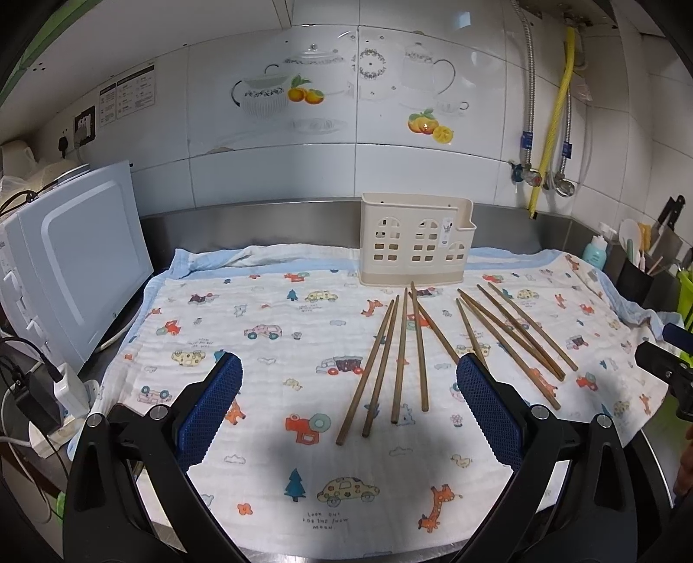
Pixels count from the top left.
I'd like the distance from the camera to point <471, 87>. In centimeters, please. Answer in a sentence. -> Seen from the camera, point <471, 87> lies at a depth of 40.0 centimeters.
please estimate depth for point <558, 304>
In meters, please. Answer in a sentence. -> Seen from the camera, point <558, 304> lies at a depth of 0.399 meters.
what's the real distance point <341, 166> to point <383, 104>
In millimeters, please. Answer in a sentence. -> Measured in 3D, the distance from point <341, 166> to point <383, 104> is 148 millimeters.
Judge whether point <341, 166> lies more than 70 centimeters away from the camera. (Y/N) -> N
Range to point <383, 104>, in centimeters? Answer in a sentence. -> The camera is separated from point <383, 104> by 41.7 centimeters.
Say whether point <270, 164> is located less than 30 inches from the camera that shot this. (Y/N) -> Y
